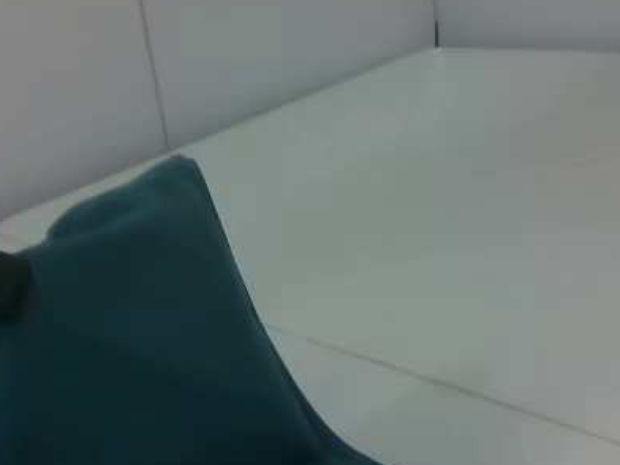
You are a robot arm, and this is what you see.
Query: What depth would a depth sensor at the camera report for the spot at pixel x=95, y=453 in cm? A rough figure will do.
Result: 34
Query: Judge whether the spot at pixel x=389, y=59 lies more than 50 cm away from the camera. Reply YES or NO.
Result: YES
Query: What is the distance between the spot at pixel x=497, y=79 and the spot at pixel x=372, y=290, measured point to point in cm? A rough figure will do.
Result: 45
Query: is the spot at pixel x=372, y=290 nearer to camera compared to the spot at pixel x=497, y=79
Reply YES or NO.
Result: YES
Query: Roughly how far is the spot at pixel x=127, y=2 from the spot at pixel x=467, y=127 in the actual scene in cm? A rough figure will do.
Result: 31
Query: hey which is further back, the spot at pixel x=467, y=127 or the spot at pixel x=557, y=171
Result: spot at pixel x=467, y=127
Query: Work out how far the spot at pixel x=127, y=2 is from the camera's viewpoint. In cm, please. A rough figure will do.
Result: 83
